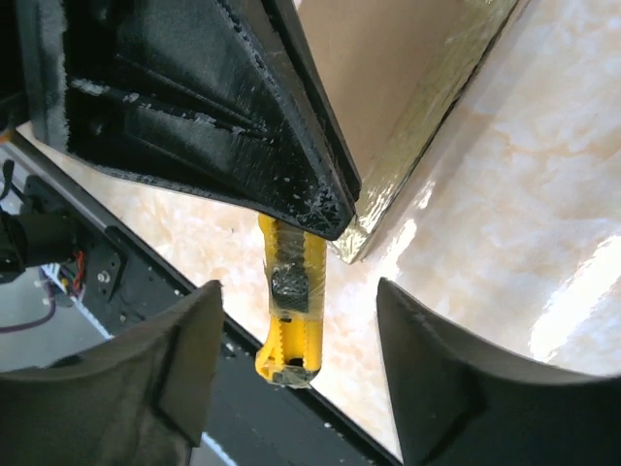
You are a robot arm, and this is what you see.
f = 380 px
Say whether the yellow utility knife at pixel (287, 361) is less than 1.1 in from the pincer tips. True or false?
False.
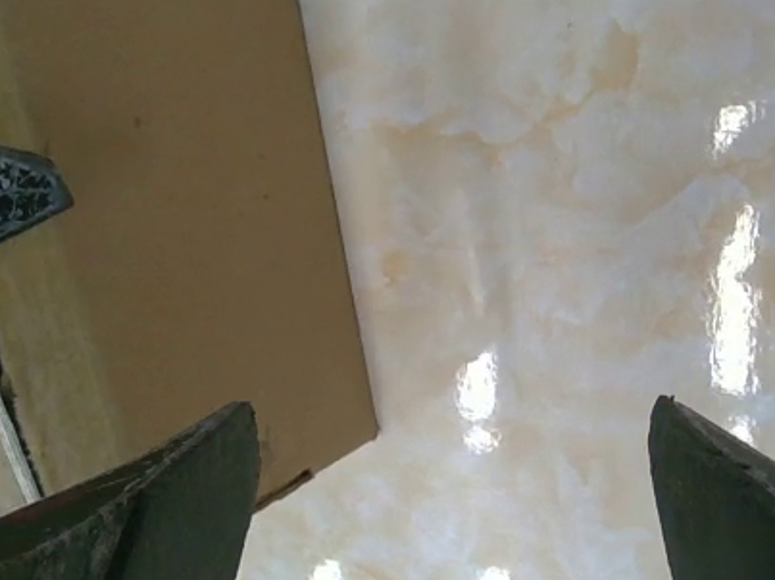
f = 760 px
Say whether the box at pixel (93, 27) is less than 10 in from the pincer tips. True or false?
True.
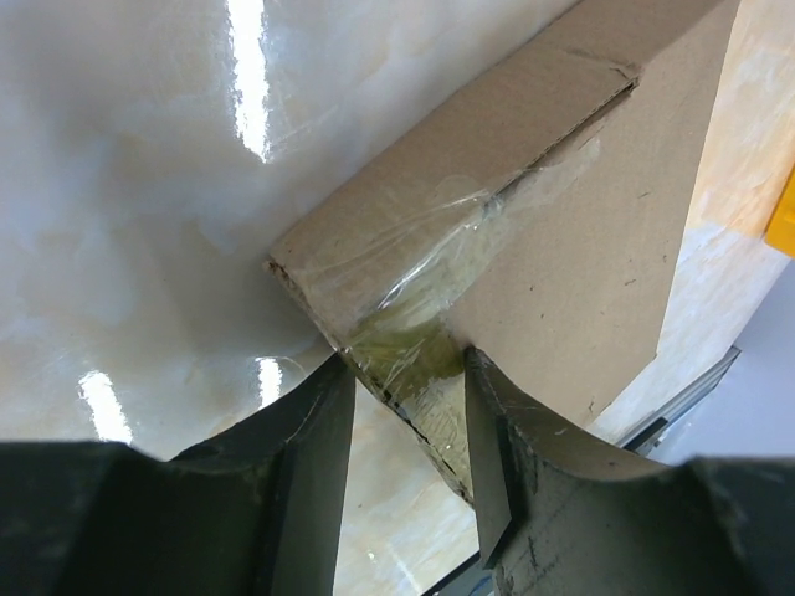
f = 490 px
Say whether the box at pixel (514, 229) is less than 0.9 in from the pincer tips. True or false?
False.
